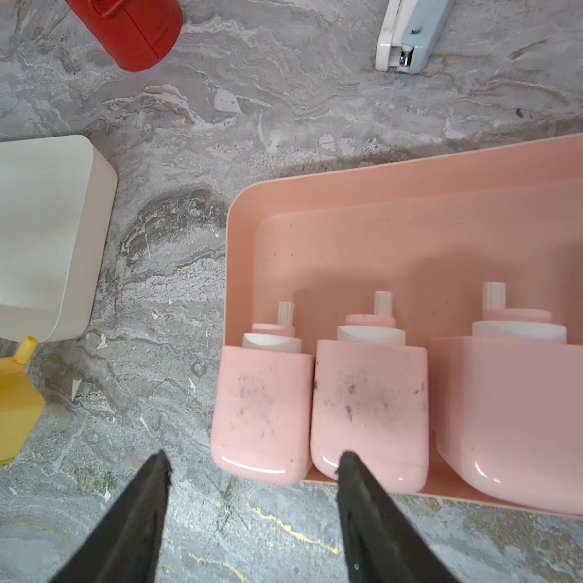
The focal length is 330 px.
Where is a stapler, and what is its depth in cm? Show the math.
Pixel: (414, 19)
Endpoints: (381, 25), (435, 41)
Size in pixels = √((435 - 381)² + (41 - 25)²) = 56 px
Real size ≈ 4.0 cm
Distance = focal length · real size / size in pixels = 330 · 4.0 / 56 = 23.6 cm
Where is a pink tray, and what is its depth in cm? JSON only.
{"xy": [566, 217], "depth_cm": 20.9}
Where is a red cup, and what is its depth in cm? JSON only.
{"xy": [135, 27], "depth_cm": 31.4}
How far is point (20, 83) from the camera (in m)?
0.42
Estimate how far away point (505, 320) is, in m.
0.15
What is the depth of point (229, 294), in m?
0.23
